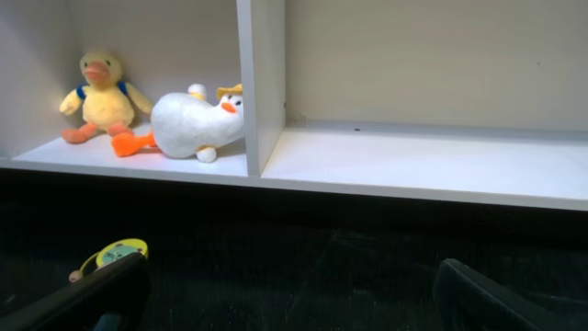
1. How far apart, point to point, are the point at 383,65 and the point at 577,176?
[A] 421 millimeters [B] 265 millimeters
[B] 265 millimeters
2. camera to the point at 302,80 distance pls
[A] 462 millimeters [B] 271 millimeters [C] 790 millimeters
[A] 462 millimeters
3. How far would I have to move to get from the point at 265,249 to the point at 279,315 in a straight line?
[A] 90 millimeters [B] 47 millimeters
[A] 90 millimeters
4. Of the point at 383,65 and the point at 279,315, which has the smaller depth?
[A] the point at 383,65 [B] the point at 279,315
[B] the point at 279,315
5. Is it the point at 577,176 or the point at 98,108 that's farther from the camera?
[A] the point at 577,176 [B] the point at 98,108
[B] the point at 98,108
6. depth from camera for the point at 428,141
[A] 191 millimeters [B] 416 millimeters
[B] 416 millimeters
